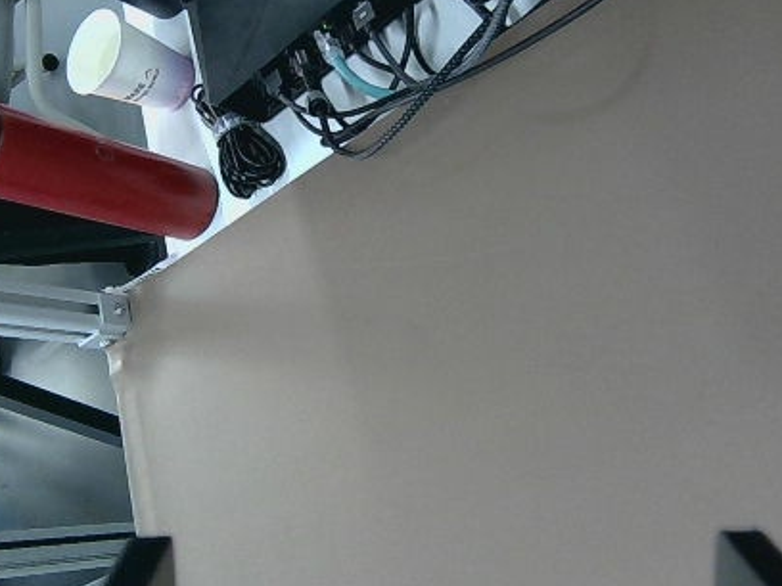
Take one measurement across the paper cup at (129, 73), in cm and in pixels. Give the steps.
Actual size ≈ 6.1 cm
Opposite edges: (125, 100), (137, 30)
Apparent size = √((137 − 125)² + (100 − 30)²) = 71 px
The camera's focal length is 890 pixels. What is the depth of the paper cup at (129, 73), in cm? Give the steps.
Depth = focal length × actual size / apparent size = 890 × 6.1 / 71 = 76.5 cm
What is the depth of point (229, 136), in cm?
72.4
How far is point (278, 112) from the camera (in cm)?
73.0
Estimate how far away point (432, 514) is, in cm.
50.8
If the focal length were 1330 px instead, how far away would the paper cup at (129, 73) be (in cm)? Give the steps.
Depth = focal length × actual size / apparent size = 1330 × 6.1 / 71 = 114.3 cm
